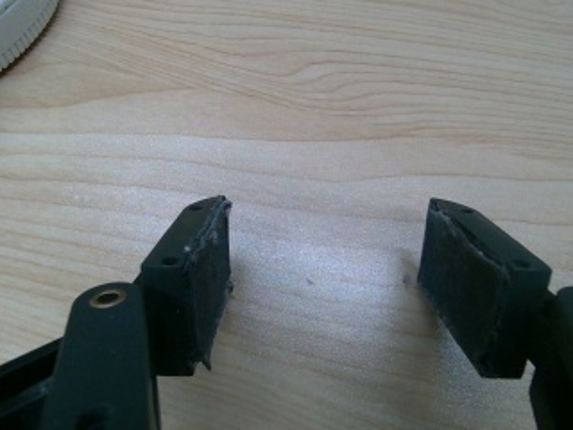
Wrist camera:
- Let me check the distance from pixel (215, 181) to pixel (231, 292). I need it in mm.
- Estimated: 37 mm.
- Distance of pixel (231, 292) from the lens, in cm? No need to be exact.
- I'd estimate 10 cm.
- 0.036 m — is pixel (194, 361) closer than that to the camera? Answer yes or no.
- no
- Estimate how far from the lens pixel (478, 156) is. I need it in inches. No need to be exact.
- Roughly 5 in.
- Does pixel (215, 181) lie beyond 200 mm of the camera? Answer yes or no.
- no
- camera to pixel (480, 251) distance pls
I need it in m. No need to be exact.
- Close to 0.07 m.
